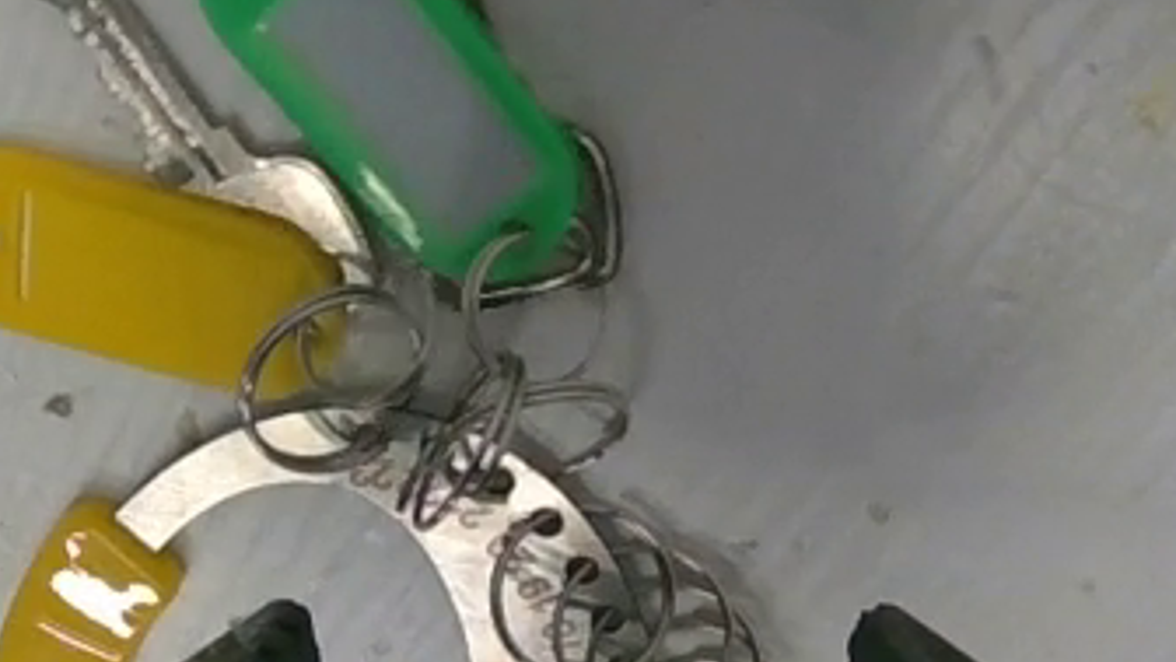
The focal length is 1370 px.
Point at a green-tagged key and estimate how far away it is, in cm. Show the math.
Position in the image: (400, 89)
Opposite edges: (305, 143), (466, 8)
Span in the image = sqrt((466 - 305)^2 + (143 - 8)^2) = 210 px
Real span ≈ 2.3 cm
Distance = focal length * real span / span in the image = 1370 * 2.3 / 210 = 15.0 cm
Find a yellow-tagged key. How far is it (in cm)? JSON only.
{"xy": [75, 253], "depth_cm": 15.3}
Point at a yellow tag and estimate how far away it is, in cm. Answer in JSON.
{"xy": [96, 586], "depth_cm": 17.6}
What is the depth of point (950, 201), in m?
0.147
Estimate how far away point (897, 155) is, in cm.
14.5
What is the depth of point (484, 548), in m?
0.173
